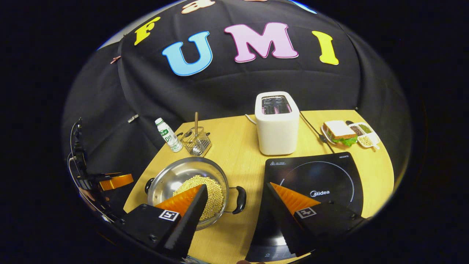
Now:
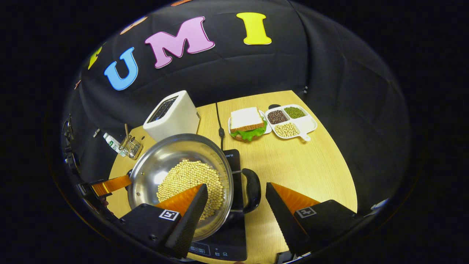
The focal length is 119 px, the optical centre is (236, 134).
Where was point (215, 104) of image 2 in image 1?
hidden
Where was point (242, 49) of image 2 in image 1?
[317, 65]
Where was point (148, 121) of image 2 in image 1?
[262, 112]
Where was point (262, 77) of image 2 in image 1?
[330, 94]
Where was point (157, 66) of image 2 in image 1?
[237, 59]
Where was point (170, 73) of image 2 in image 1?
[250, 71]
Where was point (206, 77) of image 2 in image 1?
[286, 85]
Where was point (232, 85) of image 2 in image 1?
[307, 97]
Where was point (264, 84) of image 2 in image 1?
[330, 101]
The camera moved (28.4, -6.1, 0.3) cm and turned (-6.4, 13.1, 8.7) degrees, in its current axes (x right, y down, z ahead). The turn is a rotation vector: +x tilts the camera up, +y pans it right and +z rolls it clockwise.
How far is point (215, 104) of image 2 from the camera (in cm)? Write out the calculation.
Same point in image 1: hidden, so can't triangulate
Depth ≈ 60.0 cm
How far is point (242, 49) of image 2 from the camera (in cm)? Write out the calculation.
Same point in image 1: (317, 65)
Lens distortion: too large to triangulate
Depth ≈ 50.6 cm
